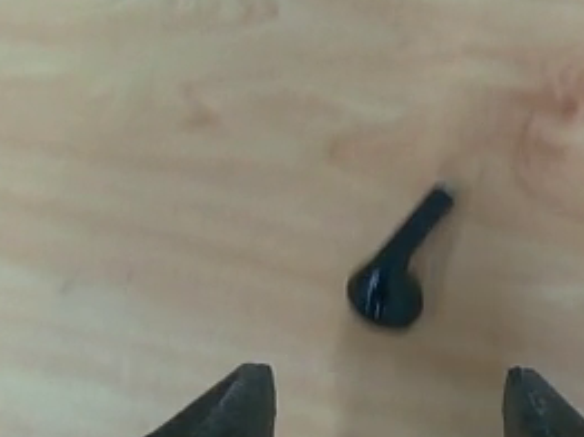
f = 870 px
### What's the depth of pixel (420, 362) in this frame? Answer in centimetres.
about 18.3 cm

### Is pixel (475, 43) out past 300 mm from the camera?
nope

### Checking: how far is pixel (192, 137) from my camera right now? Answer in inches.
about 7.6 in

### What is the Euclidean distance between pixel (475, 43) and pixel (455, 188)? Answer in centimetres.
about 3.2 cm

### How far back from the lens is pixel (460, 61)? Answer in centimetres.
about 18.7 cm

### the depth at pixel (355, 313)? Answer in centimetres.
about 18.5 cm

